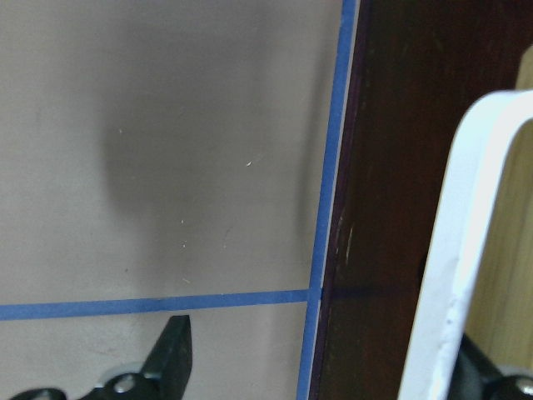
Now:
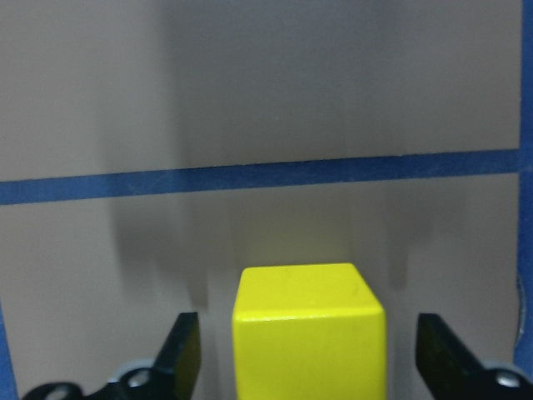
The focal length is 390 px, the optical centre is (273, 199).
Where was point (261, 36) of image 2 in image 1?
out of view
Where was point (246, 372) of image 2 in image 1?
out of view
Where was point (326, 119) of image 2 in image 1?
out of view
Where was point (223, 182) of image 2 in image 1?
out of view
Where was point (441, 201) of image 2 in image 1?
out of view
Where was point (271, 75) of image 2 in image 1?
out of view
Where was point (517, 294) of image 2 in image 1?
out of view
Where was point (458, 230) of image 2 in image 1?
out of view
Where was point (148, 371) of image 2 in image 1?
on the gripper
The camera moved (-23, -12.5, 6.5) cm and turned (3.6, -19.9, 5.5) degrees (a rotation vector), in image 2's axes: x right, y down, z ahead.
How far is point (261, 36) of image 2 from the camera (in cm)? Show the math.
Same point in image 1: out of view, so can't triangulate
Depth by eye ≈ 16.1 cm
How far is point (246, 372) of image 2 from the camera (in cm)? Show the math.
Same point in image 1: out of view, so can't triangulate
Depth by eye ≈ 13.0 cm
